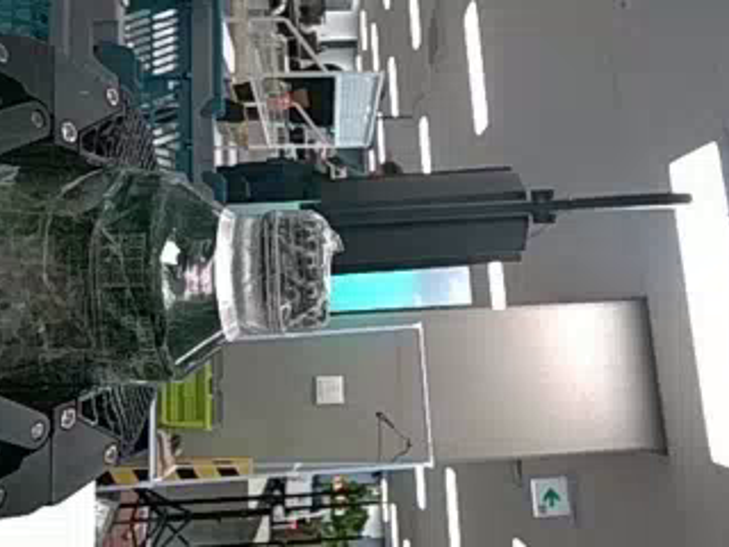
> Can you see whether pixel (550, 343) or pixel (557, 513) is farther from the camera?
pixel (557, 513)
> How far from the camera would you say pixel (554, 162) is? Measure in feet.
10.8 ft
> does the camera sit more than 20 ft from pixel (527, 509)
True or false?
false
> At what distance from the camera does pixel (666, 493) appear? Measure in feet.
7.6 ft
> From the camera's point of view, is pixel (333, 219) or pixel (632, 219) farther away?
pixel (632, 219)
